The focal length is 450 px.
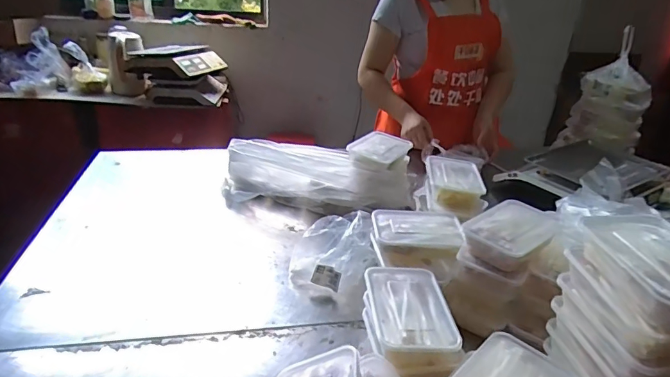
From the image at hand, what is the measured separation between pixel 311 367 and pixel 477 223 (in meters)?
0.38

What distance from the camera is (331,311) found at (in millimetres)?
818

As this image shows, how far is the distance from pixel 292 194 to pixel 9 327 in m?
0.57

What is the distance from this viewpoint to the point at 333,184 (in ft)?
3.19

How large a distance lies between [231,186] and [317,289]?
0.39 metres

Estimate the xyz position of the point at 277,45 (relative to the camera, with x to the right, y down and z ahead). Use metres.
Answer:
(-0.226, -0.562, 1.758)

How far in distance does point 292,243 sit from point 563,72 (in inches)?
55.10

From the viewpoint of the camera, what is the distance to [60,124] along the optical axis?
4.808 ft

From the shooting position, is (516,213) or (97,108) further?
(97,108)

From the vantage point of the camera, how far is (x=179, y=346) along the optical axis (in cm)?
69.2

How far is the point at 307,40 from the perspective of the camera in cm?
176.0

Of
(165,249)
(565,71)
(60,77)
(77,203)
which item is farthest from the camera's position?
(565,71)

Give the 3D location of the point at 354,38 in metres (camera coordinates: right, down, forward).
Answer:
(0.078, -0.596, 1.771)

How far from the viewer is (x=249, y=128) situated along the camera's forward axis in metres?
1.94

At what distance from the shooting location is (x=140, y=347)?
2.225 feet

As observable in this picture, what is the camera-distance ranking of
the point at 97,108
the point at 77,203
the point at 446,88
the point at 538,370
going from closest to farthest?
the point at 538,370, the point at 77,203, the point at 446,88, the point at 97,108

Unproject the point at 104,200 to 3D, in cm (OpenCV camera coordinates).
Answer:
(-53.7, 2.8, 104.3)

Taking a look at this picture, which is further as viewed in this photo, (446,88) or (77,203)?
(446,88)

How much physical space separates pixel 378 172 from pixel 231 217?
503mm

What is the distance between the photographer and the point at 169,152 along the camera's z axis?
1.27 meters

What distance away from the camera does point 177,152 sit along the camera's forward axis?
4.199 feet

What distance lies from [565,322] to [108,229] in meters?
0.92

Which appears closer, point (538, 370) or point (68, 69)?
point (538, 370)
